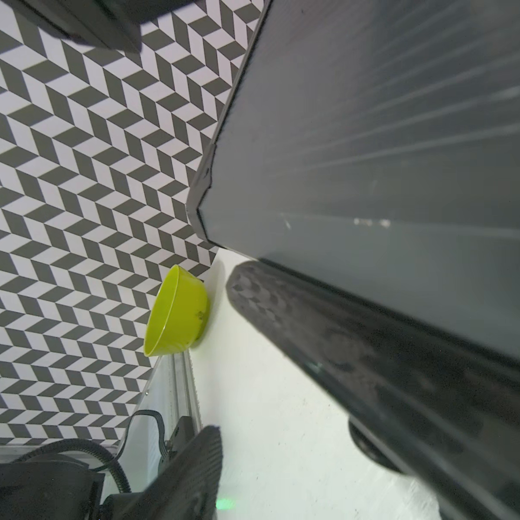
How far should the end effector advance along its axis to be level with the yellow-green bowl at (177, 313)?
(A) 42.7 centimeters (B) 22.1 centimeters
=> B
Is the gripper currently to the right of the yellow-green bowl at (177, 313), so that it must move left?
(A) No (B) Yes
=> B
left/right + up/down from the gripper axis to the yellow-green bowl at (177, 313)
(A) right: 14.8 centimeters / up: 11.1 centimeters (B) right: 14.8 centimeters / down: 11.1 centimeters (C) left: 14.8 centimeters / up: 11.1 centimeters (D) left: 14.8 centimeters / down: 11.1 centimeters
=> D
